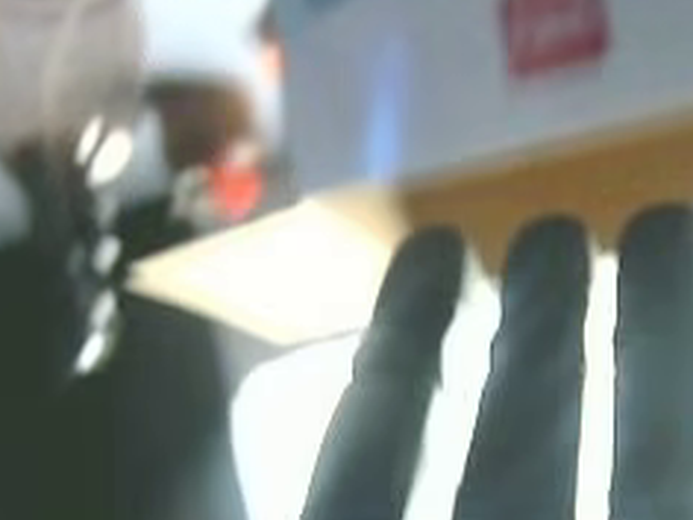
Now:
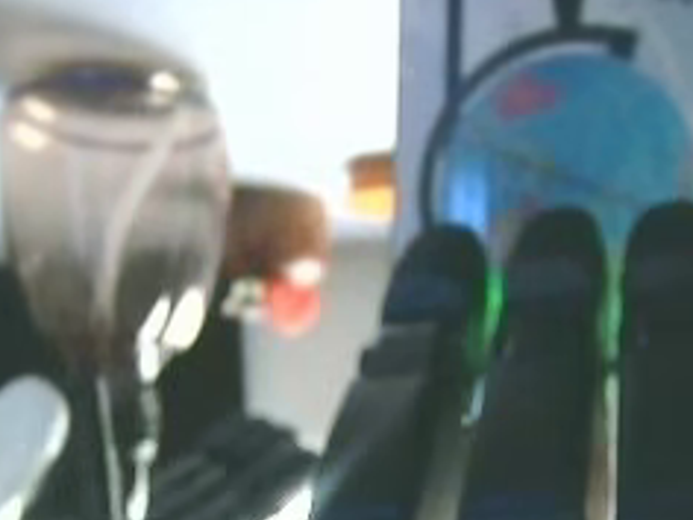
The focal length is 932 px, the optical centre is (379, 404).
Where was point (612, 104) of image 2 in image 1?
out of view
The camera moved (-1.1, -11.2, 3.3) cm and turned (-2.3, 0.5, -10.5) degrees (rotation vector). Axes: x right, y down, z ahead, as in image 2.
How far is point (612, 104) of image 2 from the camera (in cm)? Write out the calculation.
Match in image 1: out of view, so can't triangulate
Estimated depth ≈ 19.6 cm
